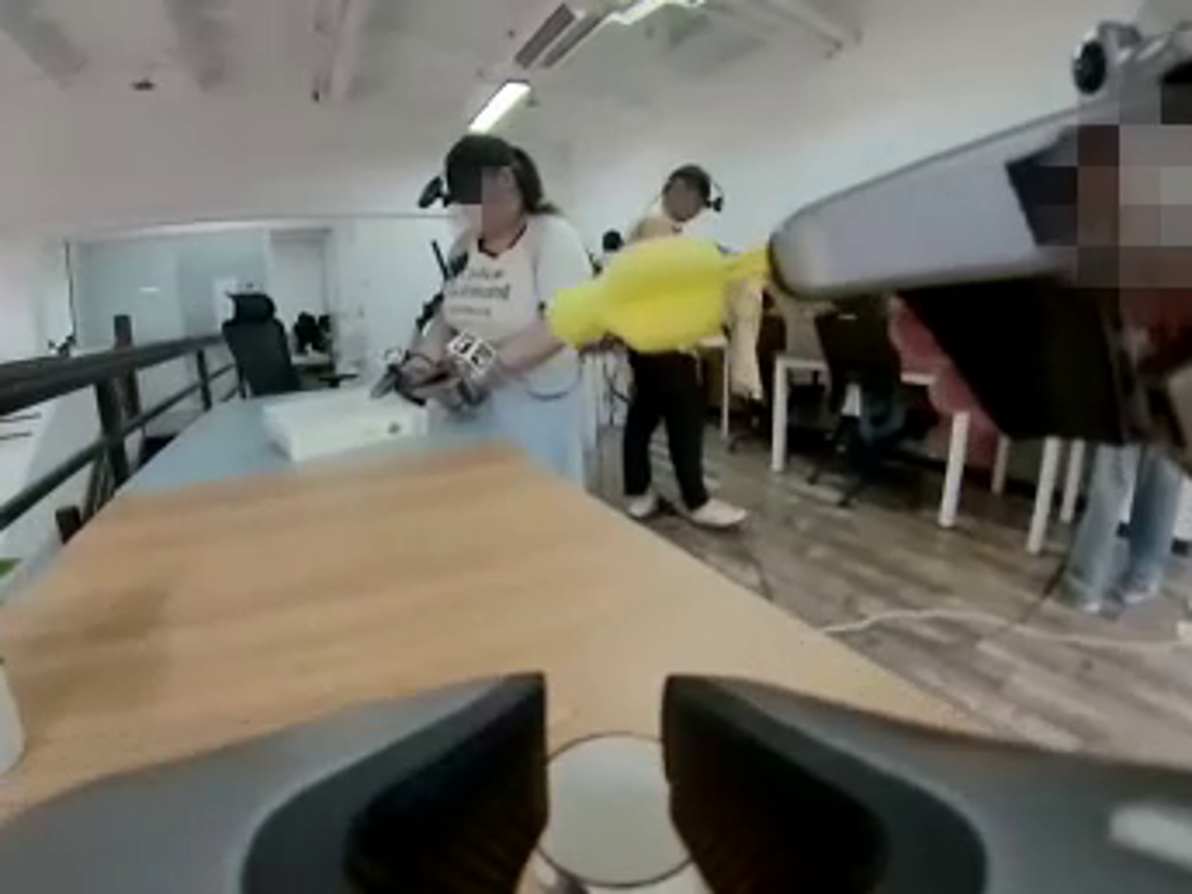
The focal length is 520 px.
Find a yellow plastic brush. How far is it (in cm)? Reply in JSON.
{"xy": [663, 292], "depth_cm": 14.6}
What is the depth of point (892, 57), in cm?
256.0
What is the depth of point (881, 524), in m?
2.424
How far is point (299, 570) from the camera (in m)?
0.557
